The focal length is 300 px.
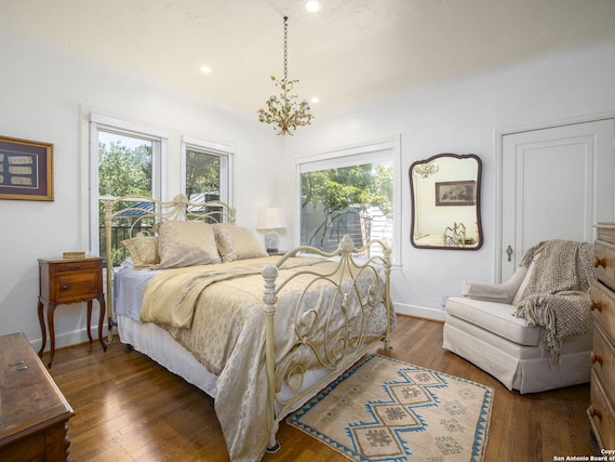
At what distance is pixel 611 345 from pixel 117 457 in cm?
228

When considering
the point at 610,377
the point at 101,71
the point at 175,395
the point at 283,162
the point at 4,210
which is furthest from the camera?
the point at 283,162

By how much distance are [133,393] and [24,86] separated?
2664 millimetres

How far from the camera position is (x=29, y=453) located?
0.78 meters

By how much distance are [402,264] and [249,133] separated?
2.85 m

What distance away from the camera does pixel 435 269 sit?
3.54 m

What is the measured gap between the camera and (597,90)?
273 cm

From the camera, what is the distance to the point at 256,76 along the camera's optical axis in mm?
3158

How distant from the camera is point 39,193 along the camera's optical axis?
2.53 metres

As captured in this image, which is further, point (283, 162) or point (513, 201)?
point (283, 162)

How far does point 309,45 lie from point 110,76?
2.04m

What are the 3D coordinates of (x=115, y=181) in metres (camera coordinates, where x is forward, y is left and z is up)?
(3.08, 2.03, 0.52)

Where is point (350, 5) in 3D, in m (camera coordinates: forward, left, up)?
(2.16, -0.31, 1.62)

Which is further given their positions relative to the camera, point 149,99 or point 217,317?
point 149,99

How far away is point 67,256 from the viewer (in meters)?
2.53

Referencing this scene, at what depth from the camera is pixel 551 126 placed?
9.53 feet

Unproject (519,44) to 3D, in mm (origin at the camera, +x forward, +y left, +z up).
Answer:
(2648, -1847, 1624)

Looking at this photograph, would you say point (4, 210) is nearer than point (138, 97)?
Yes

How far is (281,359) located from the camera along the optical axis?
1505 millimetres

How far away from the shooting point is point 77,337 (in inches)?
108

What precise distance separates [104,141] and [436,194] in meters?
3.66

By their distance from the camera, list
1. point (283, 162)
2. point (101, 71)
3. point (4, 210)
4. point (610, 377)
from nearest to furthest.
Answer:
point (610, 377)
point (4, 210)
point (101, 71)
point (283, 162)

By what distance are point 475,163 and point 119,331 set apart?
3955 mm
